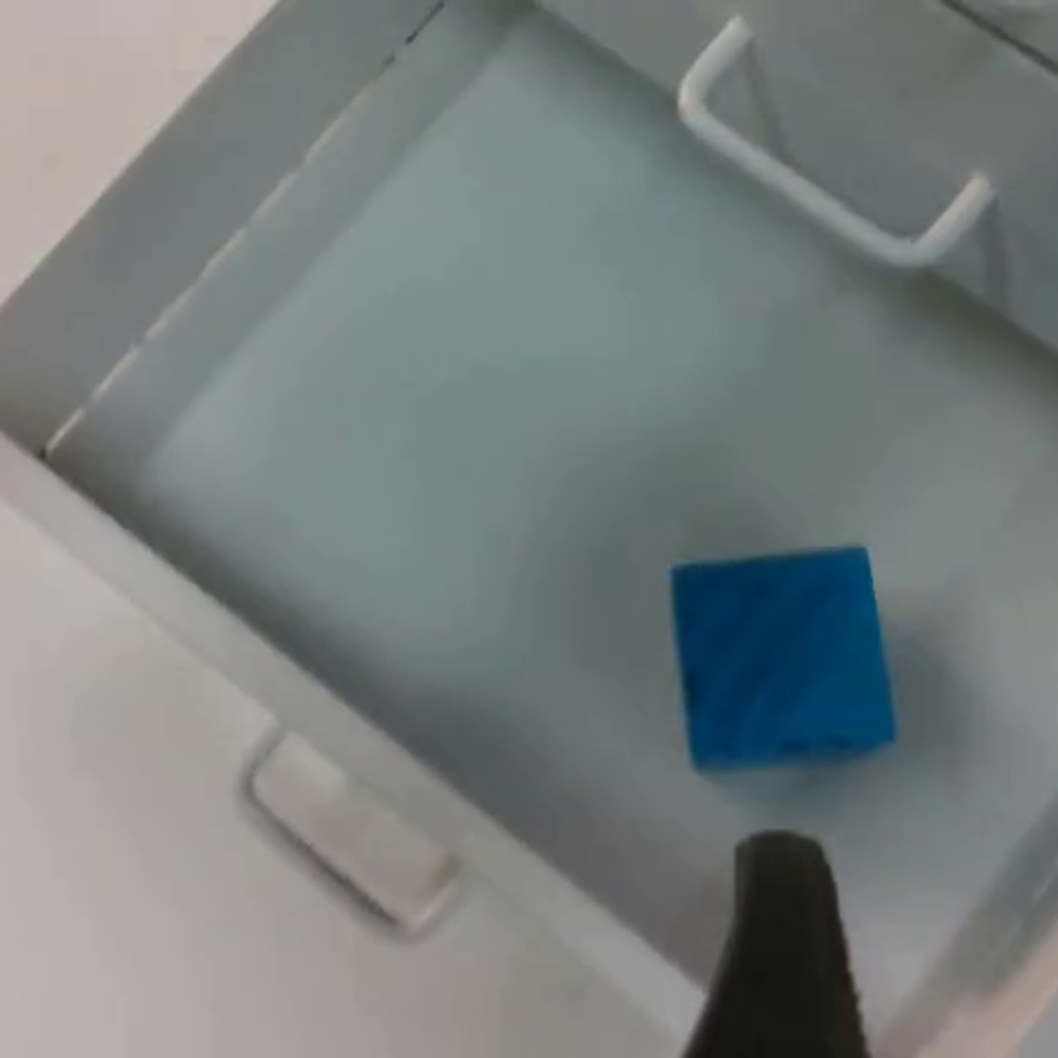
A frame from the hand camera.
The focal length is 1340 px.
Turning the photo upside down by flipping it top to bottom, on which side would the blue block at x=783, y=662 appear, right or left?
right
Suppose a camera move to centre the blue block at x=783, y=662 is too large. Which side of centre will the blue block at x=783, y=662 end up on, right or left?
left
